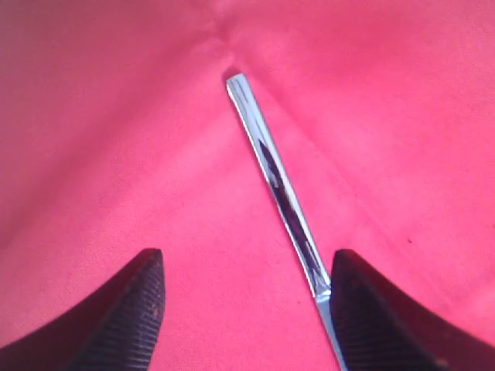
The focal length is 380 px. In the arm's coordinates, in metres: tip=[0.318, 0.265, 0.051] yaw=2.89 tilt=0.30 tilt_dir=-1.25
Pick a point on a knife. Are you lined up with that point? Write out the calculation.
Knife: at (278, 194)
Spot straight below the gripper: (264, 223)
Gap right in the image ~ 0.007 m
Gap up in the image ~ 0.014 m
Image right, in the arm's axes = (cos(yaw), sin(yaw)) = (cos(2.89), sin(2.89)) = (-0.969, 0.249)
Image up, in the arm's axes = (-sin(yaw), cos(yaw)) = (-0.249, -0.969)
Move = gap right * image right + gap up * image up = 0.007 * (-0.969, 0.249) + 0.014 * (-0.249, -0.969) = (-0.010, -0.012) m
New position = tip + move = (0.318, 0.265) + (-0.010, -0.012) = (0.308, 0.253) m
Length of the move = sqrt((-0.010)**2 + (-0.012)**2) = 0.016 m
Lined up (within 0.02 m)? 0.016 < 0.02, so yes
